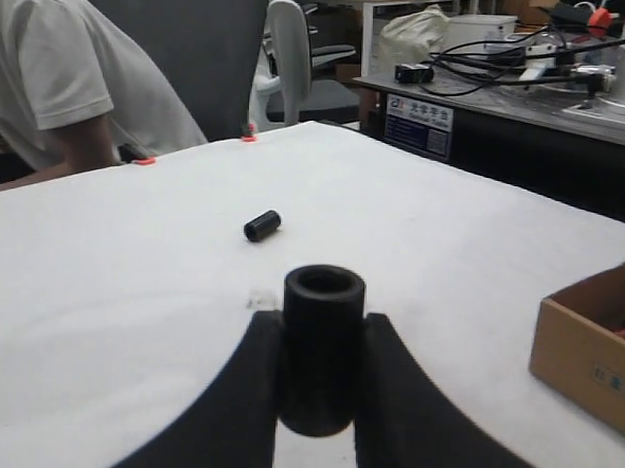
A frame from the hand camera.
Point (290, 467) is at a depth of 24.8 centimetres.
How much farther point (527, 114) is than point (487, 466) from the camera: 51.8 centimetres.
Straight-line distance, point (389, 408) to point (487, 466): 1.7 centimetres.
